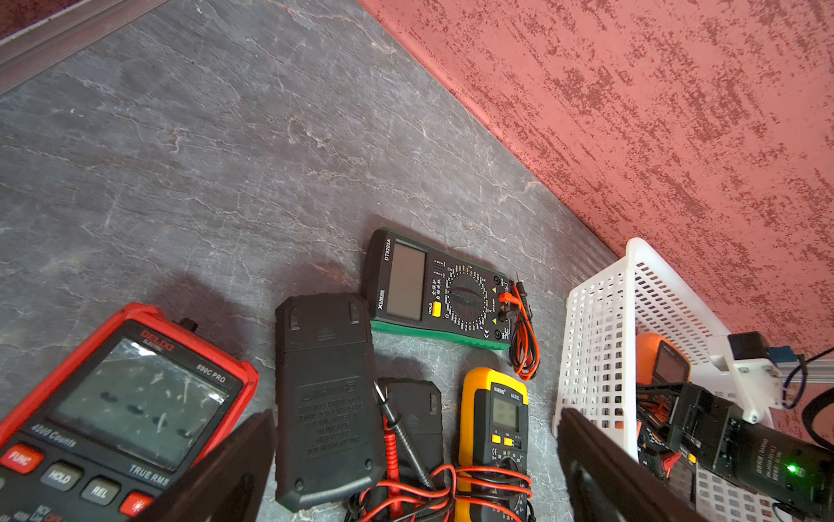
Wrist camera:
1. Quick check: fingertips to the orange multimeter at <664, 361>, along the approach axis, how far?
Roughly 210 millimeters ahead of the tips.
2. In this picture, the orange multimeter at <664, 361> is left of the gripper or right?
right
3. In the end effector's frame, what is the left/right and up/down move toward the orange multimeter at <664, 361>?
It's 313 millimeters right and 184 millimeters down.
